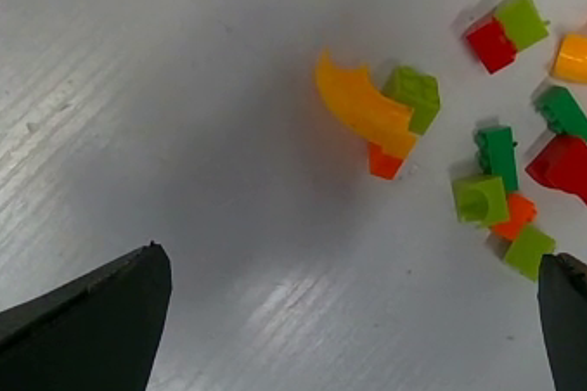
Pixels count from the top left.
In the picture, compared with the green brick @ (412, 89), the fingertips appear lower.
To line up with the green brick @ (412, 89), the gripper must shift right.
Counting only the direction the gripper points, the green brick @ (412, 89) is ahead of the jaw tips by 3.2 in.
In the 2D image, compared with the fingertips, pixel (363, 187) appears higher.
